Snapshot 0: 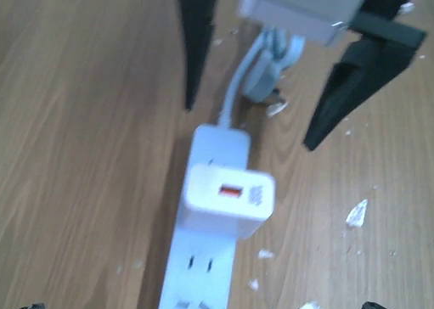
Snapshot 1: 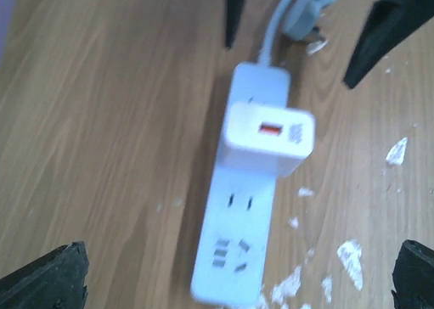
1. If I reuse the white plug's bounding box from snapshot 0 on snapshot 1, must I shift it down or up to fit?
up
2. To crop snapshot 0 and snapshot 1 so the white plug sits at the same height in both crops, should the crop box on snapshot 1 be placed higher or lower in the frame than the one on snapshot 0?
higher
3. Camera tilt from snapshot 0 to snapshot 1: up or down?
down
